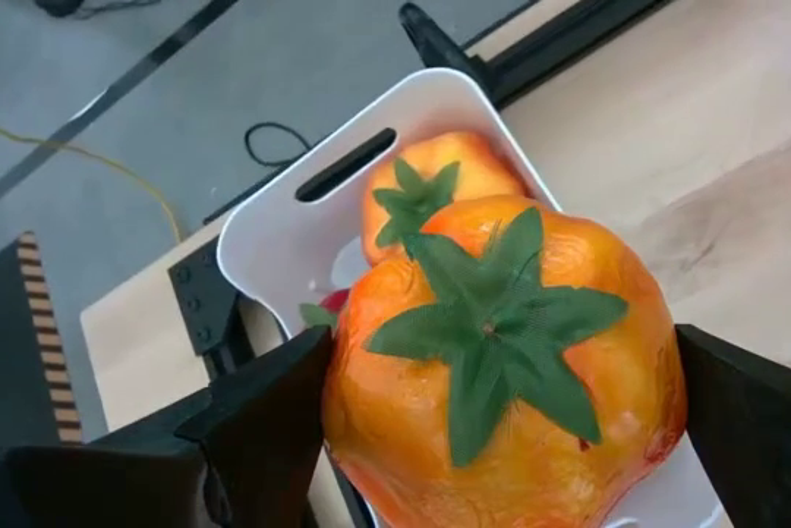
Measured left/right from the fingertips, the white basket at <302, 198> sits 8.5 centimetres to the left.
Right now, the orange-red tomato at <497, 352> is 2.9 centimetres from the gripper tips.
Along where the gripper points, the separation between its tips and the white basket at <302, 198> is 12.5 centimetres.
